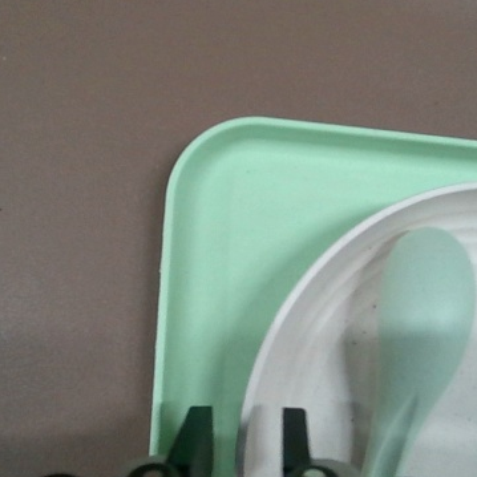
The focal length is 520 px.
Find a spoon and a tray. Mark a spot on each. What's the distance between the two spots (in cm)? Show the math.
Spoon: at (427, 303), depth ≈ 19.0 cm
Tray: at (265, 190), depth ≈ 19.9 cm
Offset across the image ≈ 7.4 cm
Depth offset = 19.9 - 19.0 = 0.9 cm
Straight-line distance = sqrt(offset across the image^2 + depth offset^2) = sqrt(7.4^2 + 0.9^2) = 7.5 cm
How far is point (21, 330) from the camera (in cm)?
18.1
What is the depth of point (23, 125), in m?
0.191
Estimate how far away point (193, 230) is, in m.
0.190
